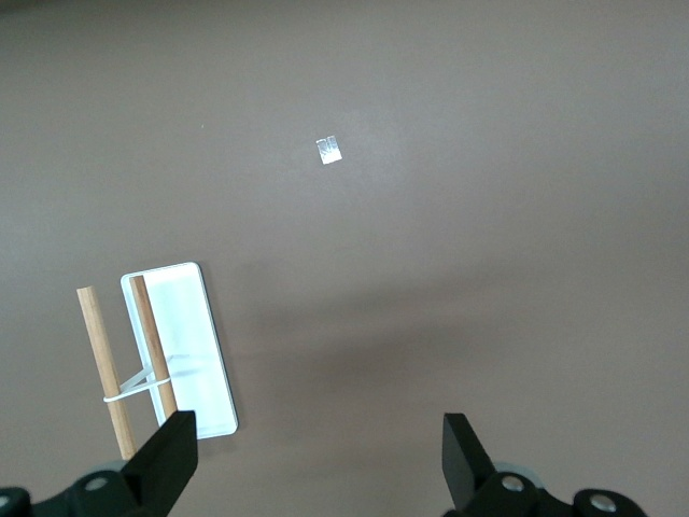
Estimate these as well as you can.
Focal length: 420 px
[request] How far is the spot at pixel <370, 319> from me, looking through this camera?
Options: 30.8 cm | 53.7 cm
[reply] 53.7 cm
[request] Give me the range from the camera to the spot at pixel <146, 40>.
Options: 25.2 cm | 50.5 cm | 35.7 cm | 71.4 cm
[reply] 50.5 cm
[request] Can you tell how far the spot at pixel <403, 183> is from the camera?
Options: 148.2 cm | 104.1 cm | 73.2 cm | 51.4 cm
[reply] 51.4 cm
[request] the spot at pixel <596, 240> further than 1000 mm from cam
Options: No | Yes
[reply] No
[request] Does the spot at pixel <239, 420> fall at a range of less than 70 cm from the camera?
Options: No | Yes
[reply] Yes
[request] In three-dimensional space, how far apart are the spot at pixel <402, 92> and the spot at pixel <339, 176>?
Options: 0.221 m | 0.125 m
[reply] 0.125 m
